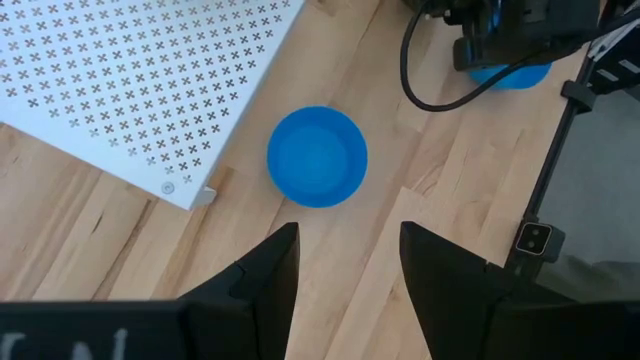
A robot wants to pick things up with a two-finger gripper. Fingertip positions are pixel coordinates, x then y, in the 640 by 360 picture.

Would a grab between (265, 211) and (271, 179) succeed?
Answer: No

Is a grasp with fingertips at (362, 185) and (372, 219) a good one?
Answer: No

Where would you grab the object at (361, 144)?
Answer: [[332, 157], [371, 138]]

